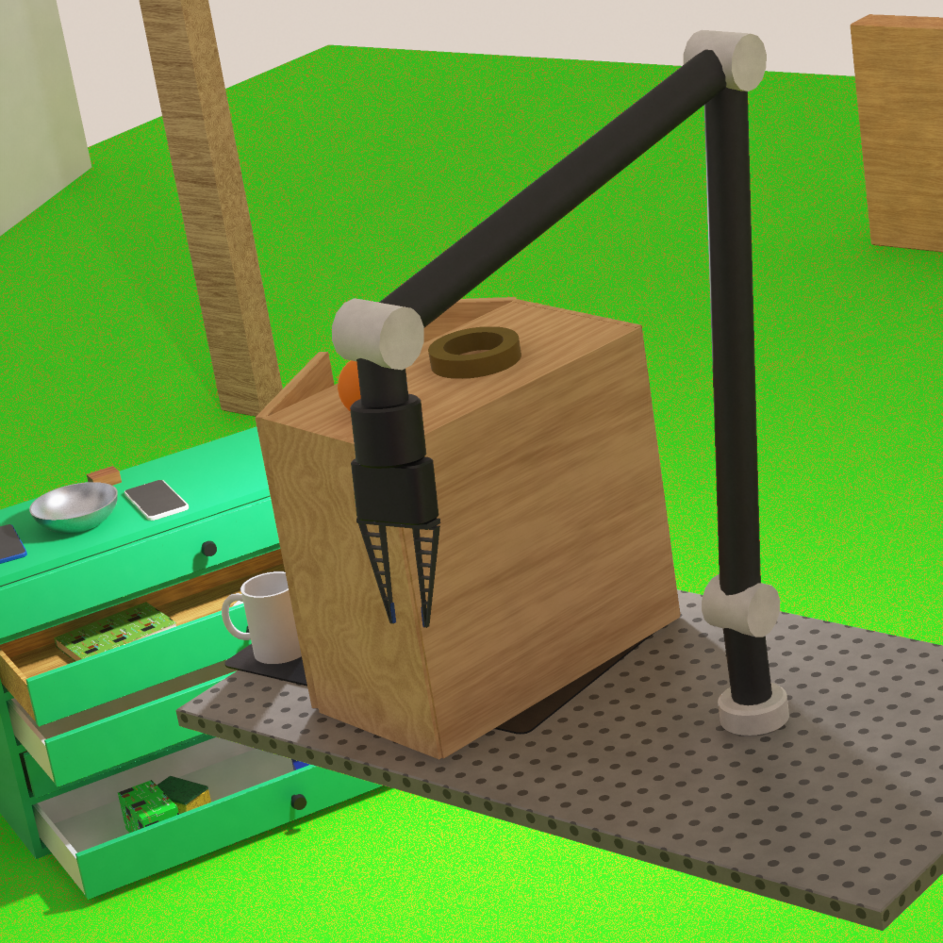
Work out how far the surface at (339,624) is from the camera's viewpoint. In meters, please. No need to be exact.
3.4 m
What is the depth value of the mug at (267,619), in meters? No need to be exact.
3.6 m
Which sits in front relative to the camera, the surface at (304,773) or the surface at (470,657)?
the surface at (470,657)
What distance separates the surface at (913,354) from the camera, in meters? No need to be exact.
6.2 m
